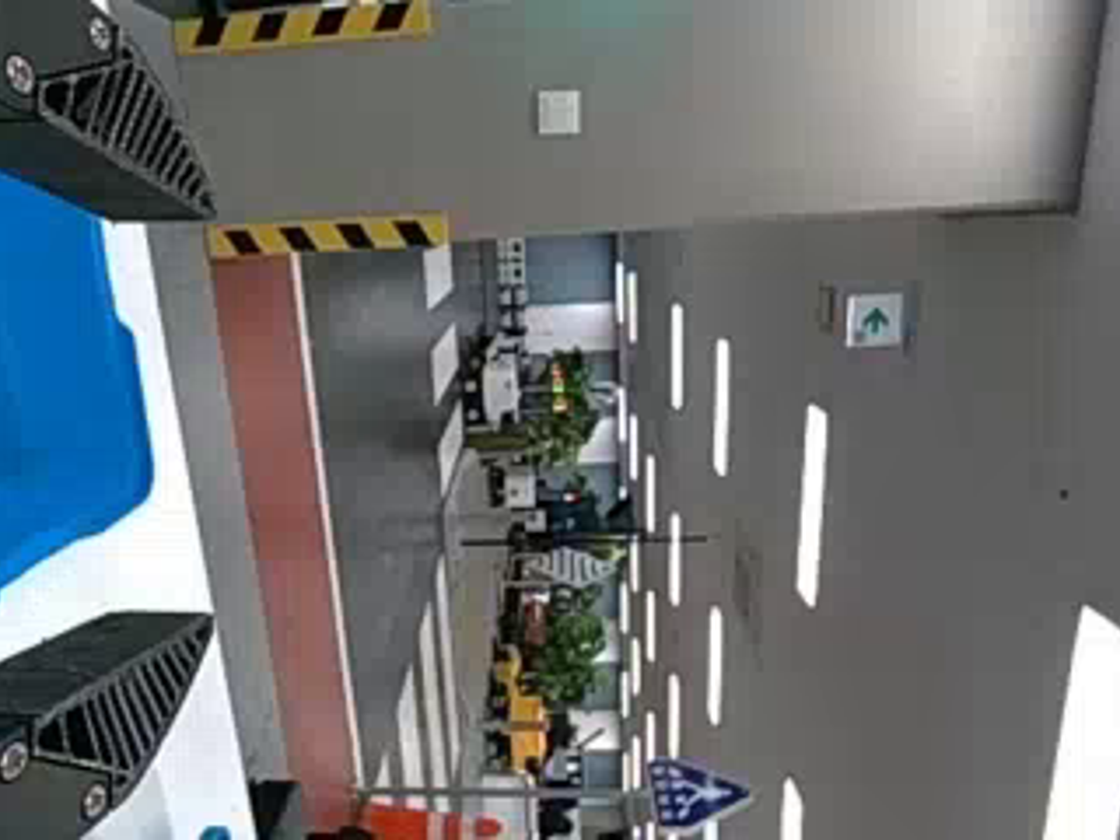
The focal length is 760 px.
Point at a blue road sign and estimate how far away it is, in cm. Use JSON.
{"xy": [687, 792], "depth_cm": 374.5}
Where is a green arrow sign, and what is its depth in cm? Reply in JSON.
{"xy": [873, 320], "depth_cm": 327.0}
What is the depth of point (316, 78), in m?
2.31
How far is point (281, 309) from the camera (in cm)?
324.5
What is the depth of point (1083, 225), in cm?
221.8
